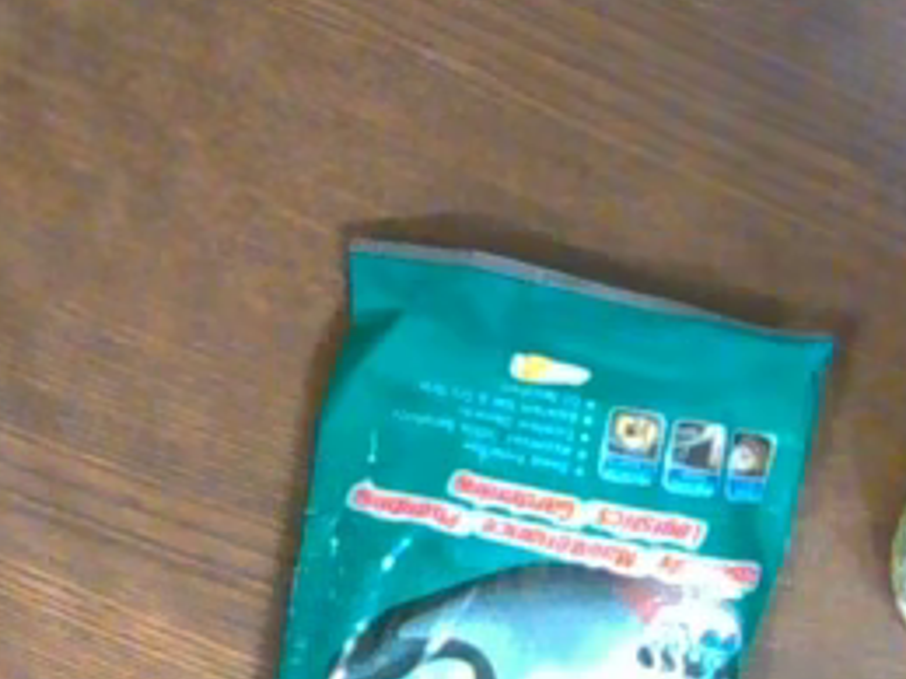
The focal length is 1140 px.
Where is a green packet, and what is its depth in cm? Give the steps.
Pixel: (568, 421)
Edges: (307, 522), (764, 610)
Apparent size = sqrt((764 - 307)^2 + (610 - 522)^2) = 465 px
True size: about 12.8 cm
Depth = focal length * true size / apparent size = 1140 * 12.8 / 465 = 31.4 cm
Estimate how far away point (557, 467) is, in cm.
31.1
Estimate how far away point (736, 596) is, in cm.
30.9
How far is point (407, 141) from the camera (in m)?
0.34
